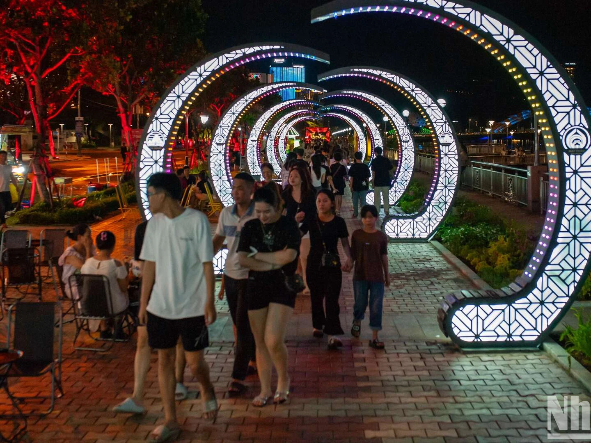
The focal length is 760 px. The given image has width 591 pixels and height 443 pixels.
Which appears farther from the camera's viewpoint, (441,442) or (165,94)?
(165,94)

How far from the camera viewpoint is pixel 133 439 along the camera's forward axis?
17.1 ft

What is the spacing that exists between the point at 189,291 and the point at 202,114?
107ft

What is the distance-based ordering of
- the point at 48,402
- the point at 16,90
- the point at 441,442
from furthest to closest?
the point at 16,90, the point at 48,402, the point at 441,442

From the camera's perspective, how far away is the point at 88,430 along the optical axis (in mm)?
5387

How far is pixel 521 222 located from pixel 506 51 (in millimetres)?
10315

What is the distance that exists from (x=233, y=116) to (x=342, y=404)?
54.5ft

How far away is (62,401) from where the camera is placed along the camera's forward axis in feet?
19.8

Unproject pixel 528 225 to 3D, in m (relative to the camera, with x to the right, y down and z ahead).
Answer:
(4.97, 0.08, 16.20)

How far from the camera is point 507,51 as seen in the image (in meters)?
7.25

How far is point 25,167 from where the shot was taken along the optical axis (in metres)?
27.7

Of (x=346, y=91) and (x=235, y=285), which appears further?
(x=346, y=91)

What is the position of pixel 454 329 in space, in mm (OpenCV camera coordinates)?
(1519, 1037, 7256)

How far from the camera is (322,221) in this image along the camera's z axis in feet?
24.5

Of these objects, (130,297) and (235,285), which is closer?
(235,285)

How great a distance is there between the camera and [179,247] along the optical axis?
17.0 ft

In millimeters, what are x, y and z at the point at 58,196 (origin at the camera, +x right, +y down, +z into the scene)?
(-6108, -652, 19884)

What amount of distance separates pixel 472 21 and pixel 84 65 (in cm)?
1718

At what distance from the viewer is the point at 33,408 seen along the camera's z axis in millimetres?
5878

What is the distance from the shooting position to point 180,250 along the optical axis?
516cm

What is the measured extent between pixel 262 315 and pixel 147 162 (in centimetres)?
498

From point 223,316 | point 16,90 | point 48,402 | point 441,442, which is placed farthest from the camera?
point 16,90

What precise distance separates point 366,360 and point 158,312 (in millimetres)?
2499
